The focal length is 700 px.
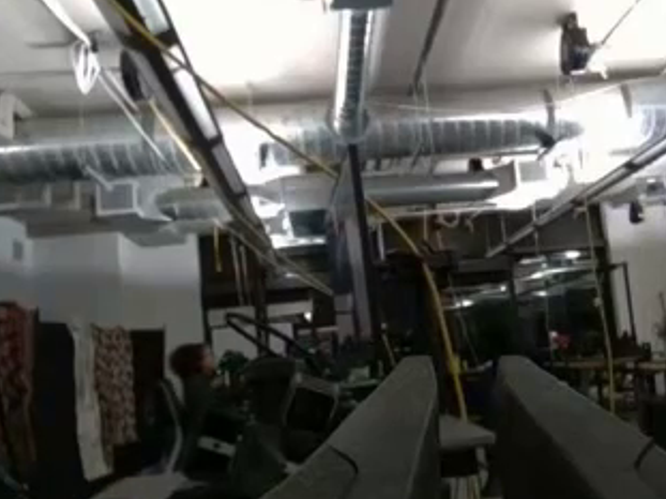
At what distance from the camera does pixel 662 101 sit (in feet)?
15.558

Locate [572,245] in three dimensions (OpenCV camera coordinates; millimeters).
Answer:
(2020, -37, 5667)

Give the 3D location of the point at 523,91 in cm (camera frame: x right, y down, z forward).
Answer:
(139.5, -115.2, 496.9)

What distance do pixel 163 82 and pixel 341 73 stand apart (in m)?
1.365

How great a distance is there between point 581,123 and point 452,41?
1231 millimetres

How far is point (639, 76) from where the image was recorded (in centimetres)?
488.3

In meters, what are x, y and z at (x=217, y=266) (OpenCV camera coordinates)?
(-0.905, 0.140, 5.716)

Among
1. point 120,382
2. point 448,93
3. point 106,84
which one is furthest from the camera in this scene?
point 120,382

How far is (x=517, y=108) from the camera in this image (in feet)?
16.149

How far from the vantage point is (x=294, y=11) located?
3.686 m

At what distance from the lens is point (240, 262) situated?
18.660ft

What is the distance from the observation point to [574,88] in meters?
4.963

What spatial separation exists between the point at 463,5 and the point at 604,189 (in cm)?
237.3

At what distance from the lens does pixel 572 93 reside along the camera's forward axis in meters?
4.934

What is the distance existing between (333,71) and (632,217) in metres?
2.873

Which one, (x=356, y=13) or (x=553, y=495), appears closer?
(x=553, y=495)

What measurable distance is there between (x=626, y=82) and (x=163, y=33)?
360.3cm

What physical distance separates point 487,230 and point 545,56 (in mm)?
1699

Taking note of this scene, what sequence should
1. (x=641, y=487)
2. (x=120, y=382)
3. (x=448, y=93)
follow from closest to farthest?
(x=641, y=487) → (x=448, y=93) → (x=120, y=382)

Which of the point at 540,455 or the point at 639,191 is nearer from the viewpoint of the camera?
the point at 540,455

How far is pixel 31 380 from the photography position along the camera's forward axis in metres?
4.939

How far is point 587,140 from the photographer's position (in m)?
5.147

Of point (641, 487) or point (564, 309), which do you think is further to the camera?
point (564, 309)
